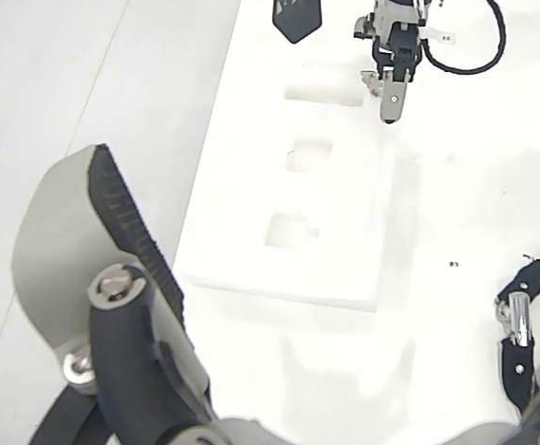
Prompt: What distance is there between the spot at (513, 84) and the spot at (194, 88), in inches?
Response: My estimate is 40.9 inches.

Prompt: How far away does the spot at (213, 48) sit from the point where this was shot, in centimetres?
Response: The spot at (213, 48) sits about 142.1 centimetres away.

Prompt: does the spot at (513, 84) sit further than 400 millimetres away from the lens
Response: yep

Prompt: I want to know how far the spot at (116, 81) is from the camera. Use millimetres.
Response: The depth is 1455 millimetres.

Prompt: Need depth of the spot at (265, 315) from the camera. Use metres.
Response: Roughly 0.495 metres.

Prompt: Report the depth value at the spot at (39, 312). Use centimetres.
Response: It's about 10.0 centimetres away.

